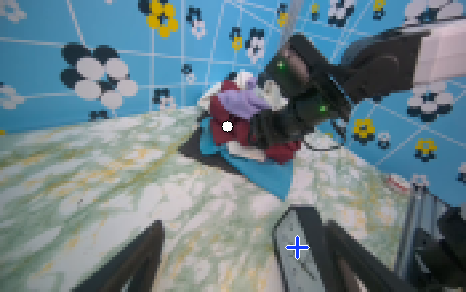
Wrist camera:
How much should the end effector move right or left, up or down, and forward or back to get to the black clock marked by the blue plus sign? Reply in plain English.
About 9.2 cm right, 18.2 cm down and 9.8 cm forward.

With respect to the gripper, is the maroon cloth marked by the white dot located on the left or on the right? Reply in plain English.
I'd say left.

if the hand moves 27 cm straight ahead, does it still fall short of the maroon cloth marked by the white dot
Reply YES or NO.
YES.

